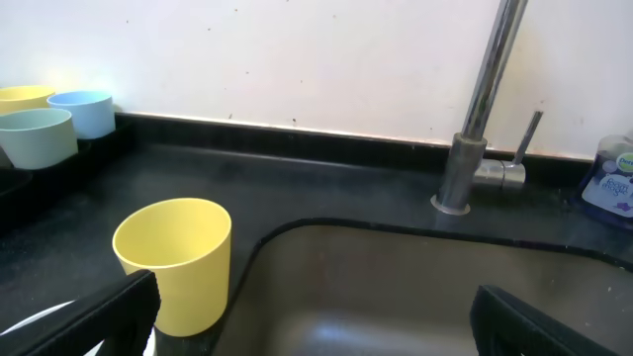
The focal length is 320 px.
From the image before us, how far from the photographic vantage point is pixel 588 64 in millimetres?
428

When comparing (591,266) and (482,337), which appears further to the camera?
(591,266)

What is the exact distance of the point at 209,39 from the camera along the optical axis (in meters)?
0.470

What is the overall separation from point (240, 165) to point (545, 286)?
0.427 m

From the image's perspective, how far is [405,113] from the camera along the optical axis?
48.7cm

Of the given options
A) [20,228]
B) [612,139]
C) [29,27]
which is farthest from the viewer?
[29,27]

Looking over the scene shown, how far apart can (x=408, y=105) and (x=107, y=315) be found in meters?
0.471

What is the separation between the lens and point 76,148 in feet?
1.362

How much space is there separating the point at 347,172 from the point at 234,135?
0.619 ft

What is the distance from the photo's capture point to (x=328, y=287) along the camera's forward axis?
1.358 feet

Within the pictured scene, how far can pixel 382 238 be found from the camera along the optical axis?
1.264 ft

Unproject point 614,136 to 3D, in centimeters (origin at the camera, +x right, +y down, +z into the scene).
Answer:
(42.9, -6.3, 46.0)

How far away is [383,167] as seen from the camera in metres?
0.506

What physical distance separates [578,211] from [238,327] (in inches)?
17.97

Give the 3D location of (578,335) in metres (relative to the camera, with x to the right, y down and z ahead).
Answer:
(0.054, 0.032, 0.067)

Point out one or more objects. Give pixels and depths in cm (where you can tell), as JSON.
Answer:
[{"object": "yellow cup", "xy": [178, 262]}, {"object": "faucet", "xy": [486, 109], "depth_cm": 36.0}, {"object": "soap bottle", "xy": [612, 183], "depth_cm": 40.7}]

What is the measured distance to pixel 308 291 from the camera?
1.282 feet

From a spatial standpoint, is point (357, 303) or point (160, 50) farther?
point (160, 50)
